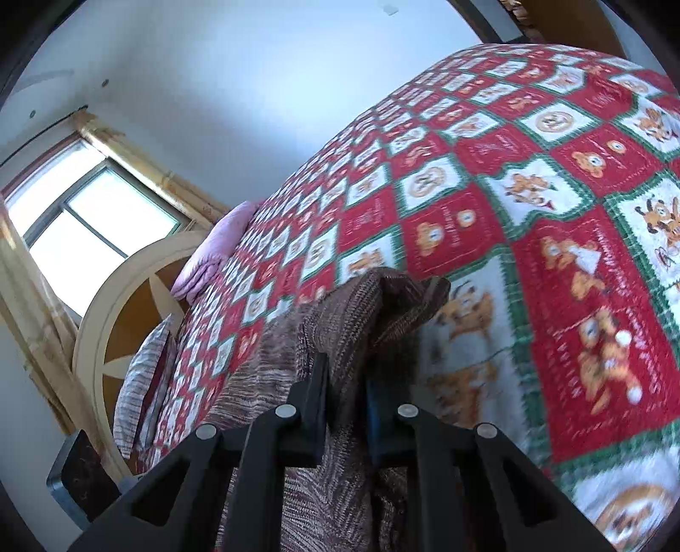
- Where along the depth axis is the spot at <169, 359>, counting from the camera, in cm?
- 89.4 cm
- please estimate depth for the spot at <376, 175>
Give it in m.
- 0.406 m
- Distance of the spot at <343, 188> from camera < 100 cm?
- Yes
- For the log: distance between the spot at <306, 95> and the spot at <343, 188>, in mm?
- 1634 mm
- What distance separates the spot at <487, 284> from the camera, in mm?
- 166 mm
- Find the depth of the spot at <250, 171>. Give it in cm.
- 189.5 cm
